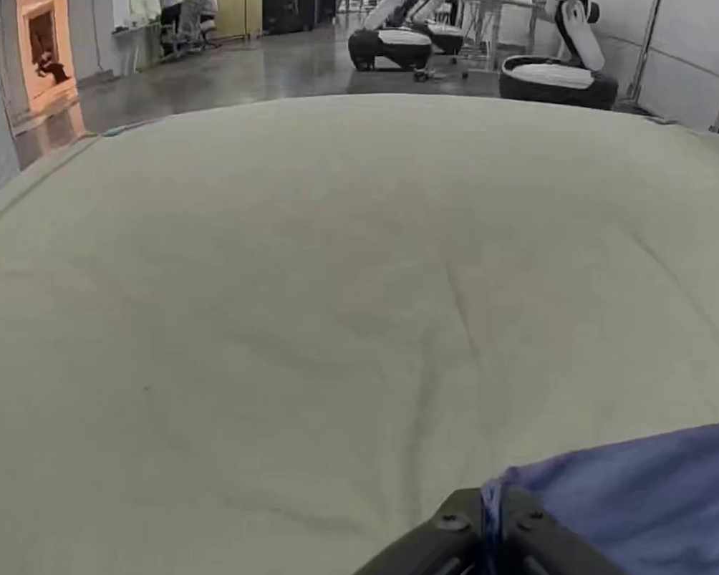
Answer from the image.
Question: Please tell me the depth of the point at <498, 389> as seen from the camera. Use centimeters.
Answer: 21.8 centimeters.

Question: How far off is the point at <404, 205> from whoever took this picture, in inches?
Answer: 15.6 inches.

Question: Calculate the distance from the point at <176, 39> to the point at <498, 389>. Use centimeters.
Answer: 692.5 centimeters.

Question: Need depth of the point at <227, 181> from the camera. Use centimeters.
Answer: 47.8 centimeters.

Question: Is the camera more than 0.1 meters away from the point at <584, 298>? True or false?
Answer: True.

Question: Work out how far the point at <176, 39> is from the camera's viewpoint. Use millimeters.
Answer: 5194 millimeters.

